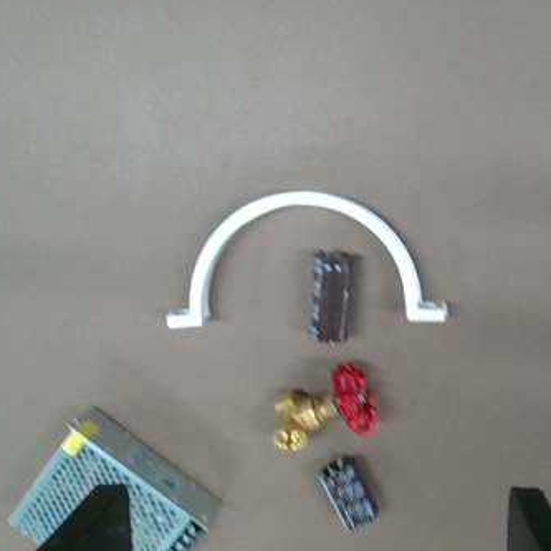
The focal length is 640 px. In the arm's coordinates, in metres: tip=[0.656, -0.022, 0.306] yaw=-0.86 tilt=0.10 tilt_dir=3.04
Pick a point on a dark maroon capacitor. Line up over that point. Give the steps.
Dark maroon capacitor: pixel (330, 263)
Where the gripper would land: (376, 298)
Offset right in the image ≈ -0.031 m
Offset up in the image ≈ 0.029 m
Image right, in the arm's axes = (cos(yaw), sin(yaw)) = (cos(-0.86), sin(-0.86)) = (0.652, -0.758)
Image up, in the arm's axes = (-sin(yaw), cos(yaw)) = (0.758, 0.652)
Move = offset right × image right + offset up × image up = -0.031 × (0.652, -0.758) + 0.029 × (0.758, 0.652) = (0.002, 0.042) m
New position = tip + move = (0.656, -0.022) + (0.002, 0.042) = (0.658, 0.020) m
Length of the move = √(0.002² + 0.042²) = 0.042 m
Lined up to begin with (within 0.02 m)? 0.042 ≥ 0.02, so no
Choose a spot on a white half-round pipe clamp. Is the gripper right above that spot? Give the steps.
White half-round pipe clamp: pixel (422, 310)
Where the gripper would land: (376, 298)
Offset right in the image ≈ 0.033 m
Offset up in the image ≈ -0.005 m
Image right, in the arm's axes = (cos(yaw), sin(yaw)) = (cos(-0.86), sin(-0.86)) = (0.652, -0.758)
Image up, in the arm's axes = (-sin(yaw), cos(yaw)) = (0.758, 0.652)
Move = offset right × image right + offset up × image up = 0.033 × (0.652, -0.758) + (-0.005) × (0.758, 0.652) = (0.018, -0.028) m
New position = tip + move = (0.656, -0.022) + (0.018, -0.028) = (0.674, -0.050) m
Length of the move = √(0.018² + (-0.028)²) = 0.033 m
Lined up (within 0.02 m)? 0.033 ≥ 0.02, so no
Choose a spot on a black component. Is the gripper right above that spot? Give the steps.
Black component: pixel (344, 483)
Where the gripper would land: (376, 298)
Offset right in the image ≈ -0.025 m
Offset up in the image ≈ -0.137 m
Image right, in the arm's axes = (cos(yaw), sin(yaw)) = (cos(-0.86), sin(-0.86)) = (0.652, -0.758)
Image up, in the arm's axes = (-sin(yaw), cos(yaw)) = (0.758, 0.652)
Move = offset right × image right + offset up × image up = -0.025 × (0.652, -0.758) + (-0.137) × (0.758, 0.652) = (-0.120, -0.070) m
New position = tip + move = (0.656, -0.022) + (-0.120, -0.070) = (0.536, -0.092) m
Length of the move = √((-0.120)² + (-0.070)²) = 0.139 m
Lined up (within 0.02 m)? 0.139 ≥ 0.02, so no
